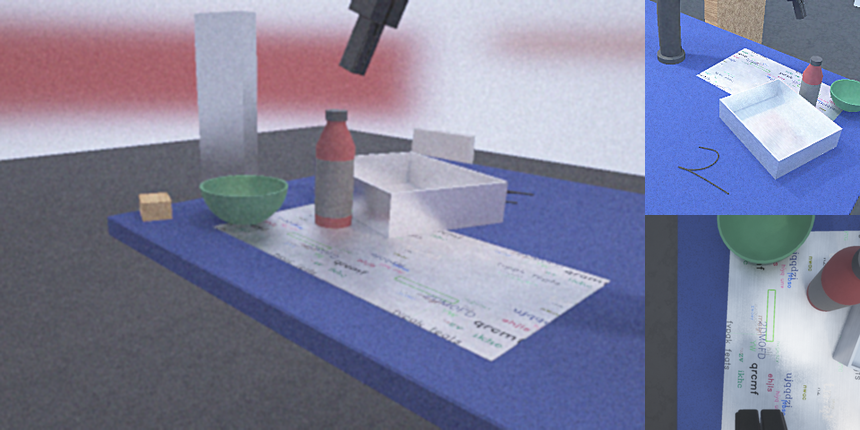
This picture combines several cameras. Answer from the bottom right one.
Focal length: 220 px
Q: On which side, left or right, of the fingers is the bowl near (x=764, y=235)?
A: right
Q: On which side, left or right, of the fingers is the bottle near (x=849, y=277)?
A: right
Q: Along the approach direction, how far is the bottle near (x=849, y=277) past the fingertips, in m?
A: 0.092 m
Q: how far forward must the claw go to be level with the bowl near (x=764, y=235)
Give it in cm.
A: 25.4 cm
